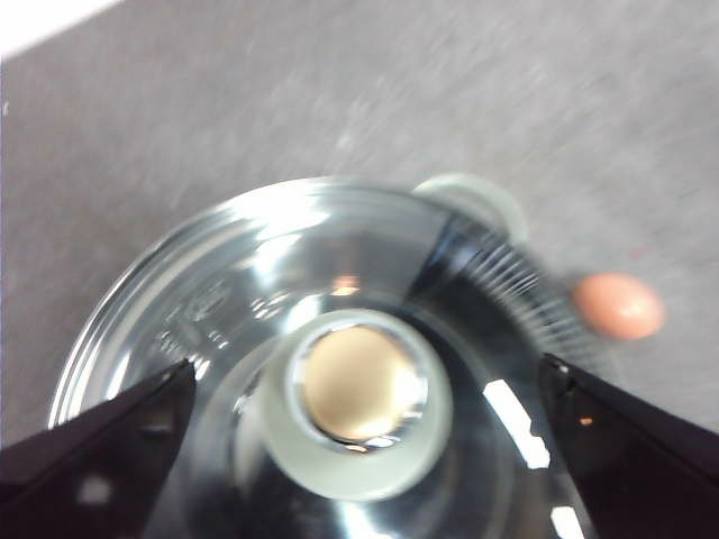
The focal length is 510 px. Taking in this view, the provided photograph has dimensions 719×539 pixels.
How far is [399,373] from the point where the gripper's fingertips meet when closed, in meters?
0.048

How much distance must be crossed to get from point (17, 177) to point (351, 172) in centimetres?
27.3

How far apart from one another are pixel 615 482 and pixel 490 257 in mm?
180

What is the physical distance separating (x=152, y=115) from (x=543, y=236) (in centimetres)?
35.6

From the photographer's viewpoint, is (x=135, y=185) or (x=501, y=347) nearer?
(x=501, y=347)

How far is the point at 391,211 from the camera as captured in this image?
27.7cm

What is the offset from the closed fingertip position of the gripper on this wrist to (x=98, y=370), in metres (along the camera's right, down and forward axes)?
(-0.118, 0.017, 0.092)

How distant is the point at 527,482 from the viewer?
278 millimetres

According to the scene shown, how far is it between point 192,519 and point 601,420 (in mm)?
263

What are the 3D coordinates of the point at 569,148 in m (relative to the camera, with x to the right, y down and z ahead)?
(0.186, -0.112, 0.473)

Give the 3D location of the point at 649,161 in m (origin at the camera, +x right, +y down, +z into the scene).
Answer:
(0.261, -0.101, 0.474)

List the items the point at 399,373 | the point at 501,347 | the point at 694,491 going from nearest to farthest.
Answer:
the point at 694,491 → the point at 399,373 → the point at 501,347

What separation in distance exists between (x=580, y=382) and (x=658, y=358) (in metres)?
0.334

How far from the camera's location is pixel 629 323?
0.375 metres

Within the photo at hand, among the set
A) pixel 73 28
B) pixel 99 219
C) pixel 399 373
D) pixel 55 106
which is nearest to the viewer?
pixel 399 373

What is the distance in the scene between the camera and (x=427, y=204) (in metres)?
0.275

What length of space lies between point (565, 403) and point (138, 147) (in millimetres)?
423

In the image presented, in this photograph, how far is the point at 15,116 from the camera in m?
0.444

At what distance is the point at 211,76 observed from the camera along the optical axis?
18.82 inches

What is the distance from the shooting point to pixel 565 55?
52.6 cm

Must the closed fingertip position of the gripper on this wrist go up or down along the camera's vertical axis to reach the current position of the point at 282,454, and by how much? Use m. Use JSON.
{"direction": "down", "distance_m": 0.040}

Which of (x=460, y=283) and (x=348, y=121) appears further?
(x=348, y=121)

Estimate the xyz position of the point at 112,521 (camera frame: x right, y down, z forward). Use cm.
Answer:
(-4.8, 4.7, 9.6)

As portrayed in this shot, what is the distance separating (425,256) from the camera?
28.9cm

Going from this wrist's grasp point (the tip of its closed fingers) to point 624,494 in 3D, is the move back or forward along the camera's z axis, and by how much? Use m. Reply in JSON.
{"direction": "back", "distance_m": 0.035}

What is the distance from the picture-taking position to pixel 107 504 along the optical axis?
94 mm

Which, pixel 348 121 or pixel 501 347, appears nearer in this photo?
pixel 501 347
